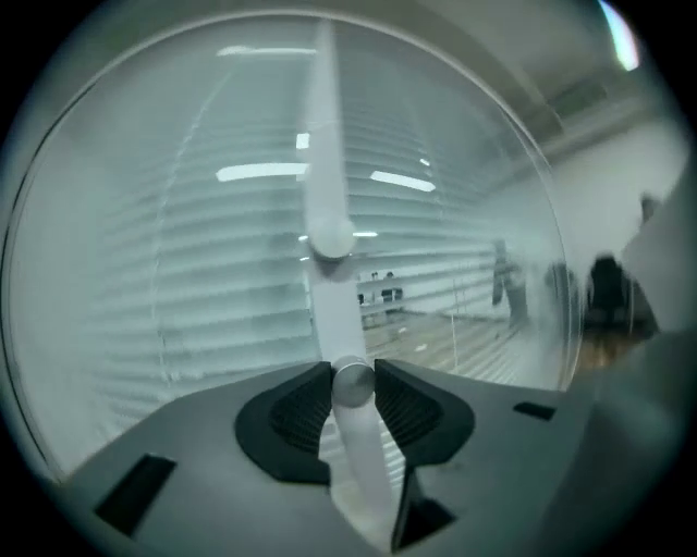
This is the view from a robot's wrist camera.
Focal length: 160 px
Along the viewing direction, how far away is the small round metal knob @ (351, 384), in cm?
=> 10.3 centimeters
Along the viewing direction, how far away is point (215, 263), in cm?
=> 11.3 centimeters
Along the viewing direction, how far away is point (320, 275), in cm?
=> 11.6 centimeters
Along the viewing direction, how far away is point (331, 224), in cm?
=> 11.2 centimeters
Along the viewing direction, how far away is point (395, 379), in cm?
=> 8.2 centimeters
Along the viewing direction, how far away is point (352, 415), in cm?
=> 11.0 centimeters
